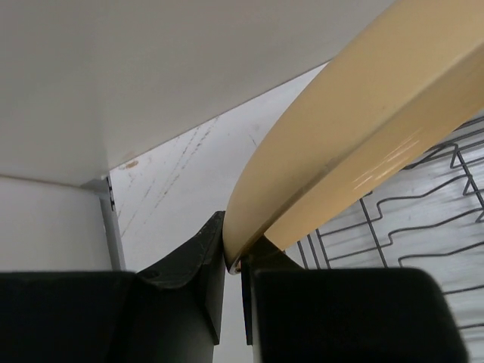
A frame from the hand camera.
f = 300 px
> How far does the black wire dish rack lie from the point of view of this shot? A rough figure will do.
34 cm
